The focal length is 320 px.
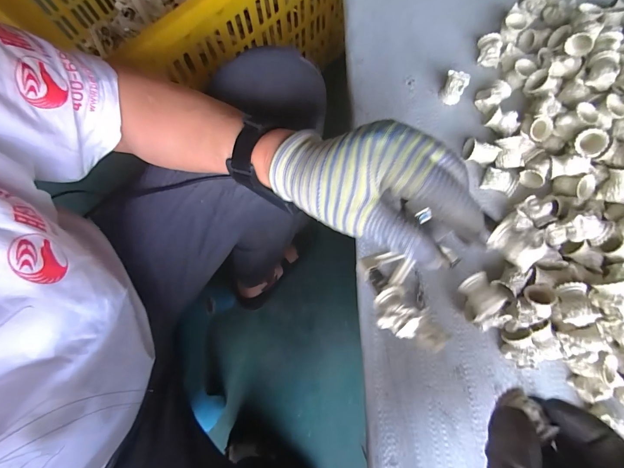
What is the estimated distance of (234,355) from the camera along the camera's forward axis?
0.694 m

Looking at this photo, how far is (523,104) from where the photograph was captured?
36.9 centimetres

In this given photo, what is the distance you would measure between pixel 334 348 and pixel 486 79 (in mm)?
543

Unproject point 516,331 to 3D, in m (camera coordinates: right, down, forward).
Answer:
(0.180, 0.086, 0.271)

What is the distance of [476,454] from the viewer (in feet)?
0.857

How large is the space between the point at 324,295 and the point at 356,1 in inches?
20.21

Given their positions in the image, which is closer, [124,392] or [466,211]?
[466,211]

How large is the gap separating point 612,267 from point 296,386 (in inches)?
22.67

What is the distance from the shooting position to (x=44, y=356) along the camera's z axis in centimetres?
21.9

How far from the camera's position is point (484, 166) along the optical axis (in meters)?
0.333

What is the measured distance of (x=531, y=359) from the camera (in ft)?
0.864

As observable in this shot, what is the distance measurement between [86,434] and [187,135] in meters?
0.249

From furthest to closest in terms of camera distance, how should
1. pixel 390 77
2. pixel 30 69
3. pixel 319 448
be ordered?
pixel 319 448, pixel 390 77, pixel 30 69

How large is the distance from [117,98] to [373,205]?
0.266 metres

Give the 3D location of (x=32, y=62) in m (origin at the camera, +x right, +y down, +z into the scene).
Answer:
(-0.201, -0.124, 0.237)

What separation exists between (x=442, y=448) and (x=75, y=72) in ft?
1.439

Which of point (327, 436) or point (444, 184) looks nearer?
point (444, 184)

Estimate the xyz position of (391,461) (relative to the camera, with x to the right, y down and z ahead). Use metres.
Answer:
(0.068, 0.193, 0.264)

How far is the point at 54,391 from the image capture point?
8.52 inches

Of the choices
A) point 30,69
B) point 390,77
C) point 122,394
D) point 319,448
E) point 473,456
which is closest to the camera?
point 30,69

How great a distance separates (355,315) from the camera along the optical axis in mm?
661

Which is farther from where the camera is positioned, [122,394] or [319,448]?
[319,448]

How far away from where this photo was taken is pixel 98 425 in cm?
24.8
